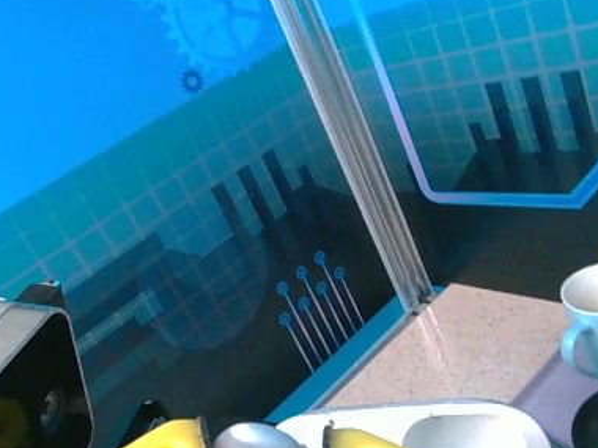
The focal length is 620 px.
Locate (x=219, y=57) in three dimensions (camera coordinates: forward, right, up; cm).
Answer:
(75.6, -9.9, 20.5)

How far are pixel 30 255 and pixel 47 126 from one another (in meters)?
0.138

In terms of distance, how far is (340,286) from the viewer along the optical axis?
2.953 ft

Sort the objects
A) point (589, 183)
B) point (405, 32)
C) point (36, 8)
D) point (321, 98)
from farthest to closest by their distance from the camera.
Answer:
1. point (321, 98)
2. point (405, 32)
3. point (589, 183)
4. point (36, 8)

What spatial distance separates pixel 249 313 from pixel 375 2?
41.6 centimetres

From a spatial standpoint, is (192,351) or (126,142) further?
(192,351)

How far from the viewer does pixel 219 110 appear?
761 mm

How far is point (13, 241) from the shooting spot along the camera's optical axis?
0.623m

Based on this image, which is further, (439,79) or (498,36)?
(439,79)

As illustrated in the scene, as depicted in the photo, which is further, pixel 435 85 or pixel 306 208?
pixel 306 208

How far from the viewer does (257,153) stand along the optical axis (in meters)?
0.798

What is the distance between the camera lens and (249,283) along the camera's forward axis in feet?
2.635

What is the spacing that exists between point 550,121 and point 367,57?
24.5 centimetres

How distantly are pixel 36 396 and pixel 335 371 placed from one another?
2.538 feet

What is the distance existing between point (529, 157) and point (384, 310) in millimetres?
348

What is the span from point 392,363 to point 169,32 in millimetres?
499

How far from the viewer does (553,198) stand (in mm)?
711

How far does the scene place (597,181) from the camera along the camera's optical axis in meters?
0.658

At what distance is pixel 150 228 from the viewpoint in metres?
0.715

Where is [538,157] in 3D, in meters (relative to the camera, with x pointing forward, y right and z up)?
(0.695, 0.264, 0.073)

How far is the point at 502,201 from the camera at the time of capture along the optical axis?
767mm

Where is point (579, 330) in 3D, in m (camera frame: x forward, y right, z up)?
(0.587, 0.262, -0.100)

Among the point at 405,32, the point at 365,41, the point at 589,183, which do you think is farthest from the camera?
the point at 365,41
